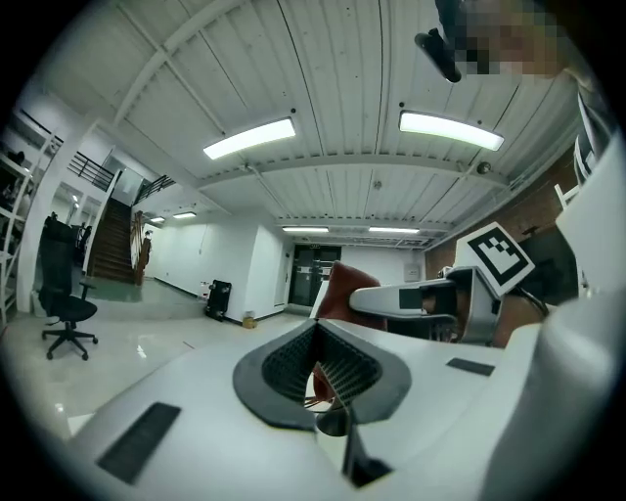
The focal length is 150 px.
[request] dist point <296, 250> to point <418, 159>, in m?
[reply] 4.634 metres
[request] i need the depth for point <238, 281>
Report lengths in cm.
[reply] 310.3 centimetres
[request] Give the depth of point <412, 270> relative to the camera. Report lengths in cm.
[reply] 450.5 centimetres
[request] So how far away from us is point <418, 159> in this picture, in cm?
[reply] 162.5 centimetres
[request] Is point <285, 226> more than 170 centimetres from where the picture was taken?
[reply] yes
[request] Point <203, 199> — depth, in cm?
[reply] 293.1 centimetres
